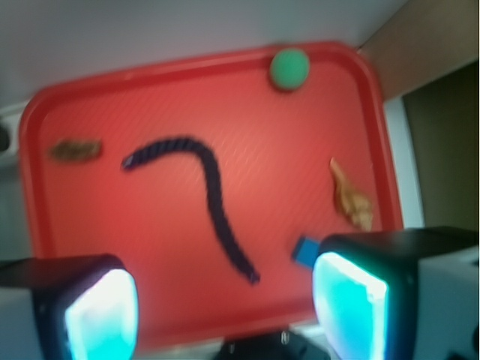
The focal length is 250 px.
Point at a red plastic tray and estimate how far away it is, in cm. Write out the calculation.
Position in the image: (98, 98)
Edge pixels: (29, 228), (393, 166)
Size in the image = √((393 - 29)² + (228 - 166)²) = 369 px
True size ≈ 40.0 cm
Depth = focal length · true size / size in the image = 250 · 40.0 / 369 = 27.1 cm
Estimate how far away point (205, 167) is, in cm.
26.4
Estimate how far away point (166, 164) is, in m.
0.267
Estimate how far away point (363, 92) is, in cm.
27.2
